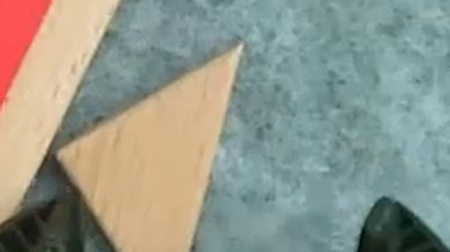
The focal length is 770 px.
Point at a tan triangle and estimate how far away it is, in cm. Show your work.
Position in the image: (142, 167)
Opposite edges: (65, 147), (207, 184)
Apparent span = sqrt((207 - 65)^2 + (184 - 147)^2) = 147 px
Actual span: about 2.4 cm
Distance = focal length * actual span / apparent span = 770 * 2.4 / 147 = 12.6 cm
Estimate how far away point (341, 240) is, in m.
0.130
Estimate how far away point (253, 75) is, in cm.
12.7
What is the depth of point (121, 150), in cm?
12.5
